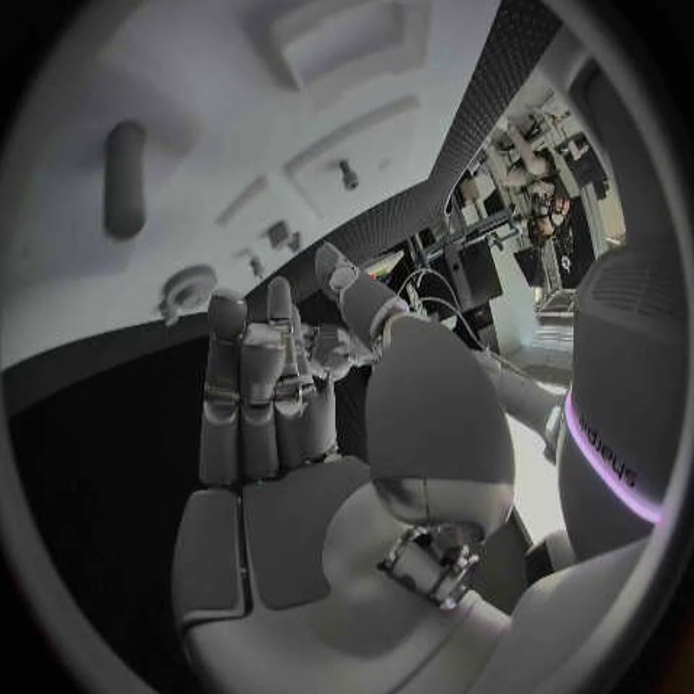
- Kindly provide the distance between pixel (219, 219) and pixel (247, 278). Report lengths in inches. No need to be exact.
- Estimated: 6 in.
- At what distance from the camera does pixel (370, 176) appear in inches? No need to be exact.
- Somewhere near 7 in.
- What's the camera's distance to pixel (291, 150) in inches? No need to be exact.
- It's about 4 in away.
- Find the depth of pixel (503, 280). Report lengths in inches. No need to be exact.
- I'd say 102 in.
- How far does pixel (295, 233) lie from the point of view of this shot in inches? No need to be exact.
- Somewhere near 8 in.
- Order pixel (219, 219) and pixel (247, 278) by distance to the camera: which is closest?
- Pixel (219, 219), I think.
